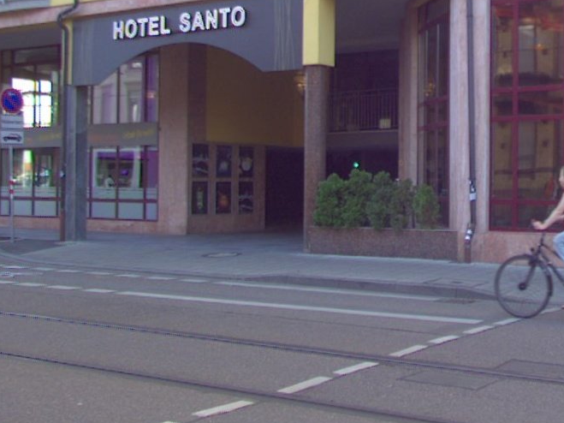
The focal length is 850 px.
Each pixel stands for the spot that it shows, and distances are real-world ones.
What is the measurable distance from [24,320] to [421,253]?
274 inches

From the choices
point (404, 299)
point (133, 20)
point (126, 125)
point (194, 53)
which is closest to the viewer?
point (404, 299)

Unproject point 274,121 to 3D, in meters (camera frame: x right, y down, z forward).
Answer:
(-0.15, -2.52, 25.04)

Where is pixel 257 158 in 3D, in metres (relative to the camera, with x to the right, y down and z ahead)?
(-0.61, -1.45, 24.58)

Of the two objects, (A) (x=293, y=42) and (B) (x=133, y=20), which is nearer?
(A) (x=293, y=42)

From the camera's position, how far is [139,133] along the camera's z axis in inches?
931

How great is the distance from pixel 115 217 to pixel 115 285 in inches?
425

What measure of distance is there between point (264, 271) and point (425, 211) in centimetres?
292

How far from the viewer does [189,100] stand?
74.1 feet

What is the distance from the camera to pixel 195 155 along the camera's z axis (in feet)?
74.8

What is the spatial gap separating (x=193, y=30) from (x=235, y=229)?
6998mm

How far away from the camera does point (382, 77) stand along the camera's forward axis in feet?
93.4

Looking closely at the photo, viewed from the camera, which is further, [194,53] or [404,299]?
[194,53]

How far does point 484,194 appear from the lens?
13986 mm

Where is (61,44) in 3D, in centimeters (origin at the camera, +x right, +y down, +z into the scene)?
(-584, -448, 2498)

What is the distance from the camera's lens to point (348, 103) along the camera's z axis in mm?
24174

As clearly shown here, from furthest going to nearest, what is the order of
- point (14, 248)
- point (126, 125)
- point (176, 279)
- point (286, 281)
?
point (126, 125)
point (14, 248)
point (176, 279)
point (286, 281)

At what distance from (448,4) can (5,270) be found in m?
9.13

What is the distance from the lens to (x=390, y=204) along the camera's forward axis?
1543 centimetres

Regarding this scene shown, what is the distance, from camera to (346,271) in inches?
551

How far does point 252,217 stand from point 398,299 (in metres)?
13.1

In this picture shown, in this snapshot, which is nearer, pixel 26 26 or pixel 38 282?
pixel 38 282

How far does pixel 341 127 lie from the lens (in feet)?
79.3
